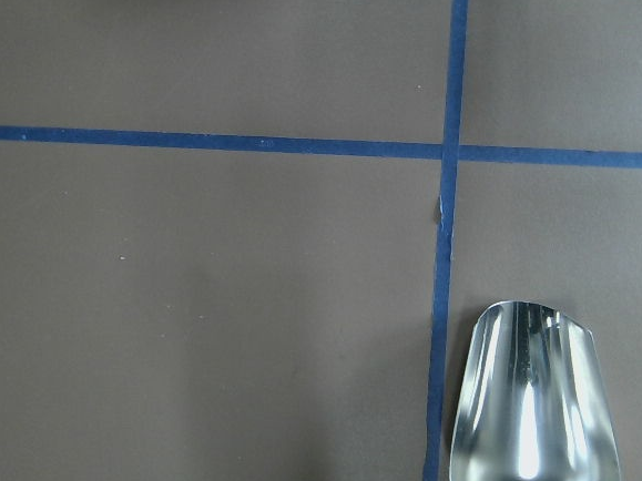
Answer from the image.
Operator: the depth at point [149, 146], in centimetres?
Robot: Approx. 34.2 cm.
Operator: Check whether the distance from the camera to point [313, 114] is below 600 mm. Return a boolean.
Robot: True
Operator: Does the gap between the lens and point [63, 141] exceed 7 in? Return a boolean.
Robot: True
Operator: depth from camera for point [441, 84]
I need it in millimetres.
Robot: Approx. 328 mm.
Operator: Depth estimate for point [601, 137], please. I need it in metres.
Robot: Approx. 0.324 m.
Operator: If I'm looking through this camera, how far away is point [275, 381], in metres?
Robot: Approx. 0.342 m.
